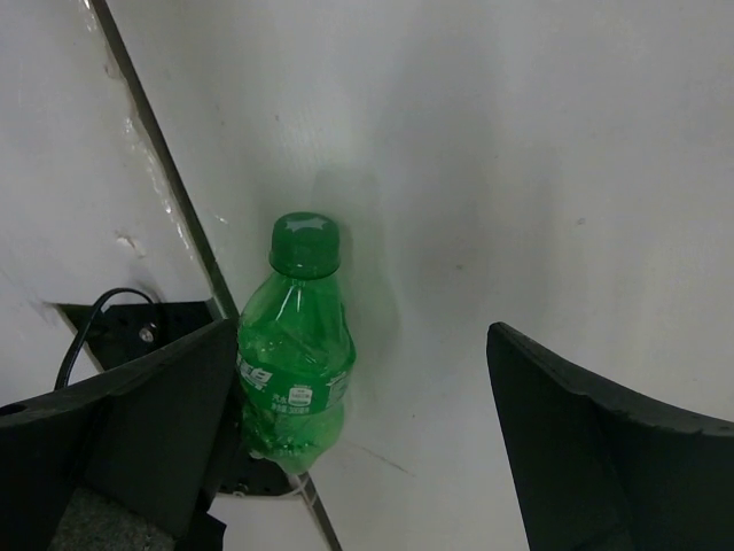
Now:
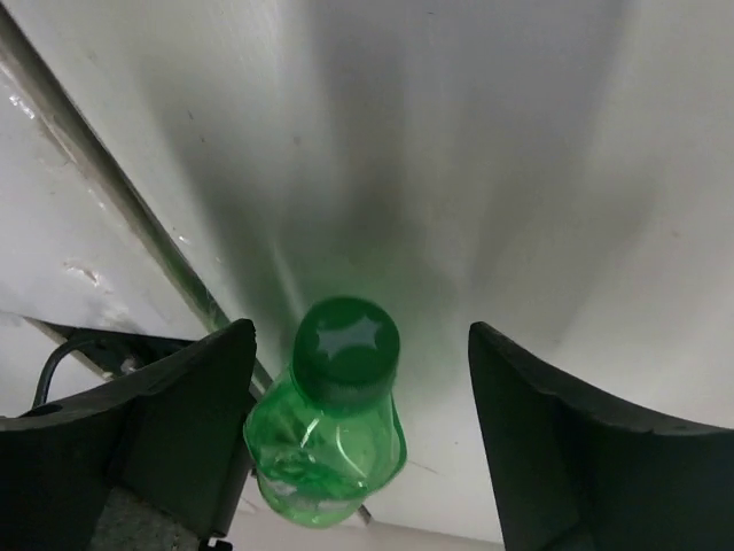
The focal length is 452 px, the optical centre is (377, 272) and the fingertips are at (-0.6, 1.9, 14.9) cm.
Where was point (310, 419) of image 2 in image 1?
[285, 291]
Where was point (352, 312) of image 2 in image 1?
[307, 212]
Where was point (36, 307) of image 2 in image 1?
[87, 281]
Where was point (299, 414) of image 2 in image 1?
[275, 295]
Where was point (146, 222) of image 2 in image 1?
[176, 185]
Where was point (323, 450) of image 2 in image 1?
[289, 319]
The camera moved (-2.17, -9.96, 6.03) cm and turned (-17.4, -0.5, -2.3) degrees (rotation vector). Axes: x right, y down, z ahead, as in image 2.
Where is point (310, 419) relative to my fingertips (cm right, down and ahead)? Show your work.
Match in image 1: (285, 291)
Lens distortion: small
With the camera's turn undone = (285, 291) rotated by (17.4, 0.5, 2.3) degrees = (288, 147)
Shift in y = 147 − 419 = -272 px
Pixels from centre = 147 − 272 = -125 px
Depth = (focal length × move down − pixels from centre × move ahead) / shift = (452 × (-9.96) − (-125) × 6.03) / (-272) = (-4501.92 − (-753.75)) / (-272) = -3748.17 / (-272) = 13.8 cm
Right of the camera = (x − centre x) × depth / focal length = (310 − 377) × 13.8 / 452 = -2.0 cm
Down from the camera = (y − centre y) × depth / focal length = (419 − 272) × 13.8 / 452 = 4.5 cm
Offset = (right, down, depth) − fingertips = (-2.0, 4.5, 13.8) − (-0.6, 1.9, 14.9) = (-1.4, 2.6, -1.1) cm
Between the fingers? maybe
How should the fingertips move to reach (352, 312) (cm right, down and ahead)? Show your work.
Match in image 1: (307, 212)
Lens distortion: small
With the camera's turn undone = (307, 212) rotated by (17.4, 0.5, 2.3) degrees = (310, 59)
Shift in y = 59 − 312 = -253 px
Pixels from centre = 59 − 272 = -213 px
Depth = (focal length × move down − pixels from centre × move ahead) / shift = (452 × (-9.96) − (-213) × 6.03) / (-253) = (-4501.92 − (-1284.39)) / (-253) = -3217.53 / (-253) = 12.7 cm
Right of the camera = (x − centre x) × depth / focal length = (352 − 377) × 12.7 / 452 = -0.7 cm
Down from the camera = (y − centre y) × depth / focal length = (312 − 272) × 12.7 / 452 = 1.1 cm
Offset = (right, down, depth) − fingertips = (-0.7, 1.1, 12.7) − (-0.6, 1.9, 14.9) = (-0.1, -0.8, -2.2) cm
Between the fingers? no
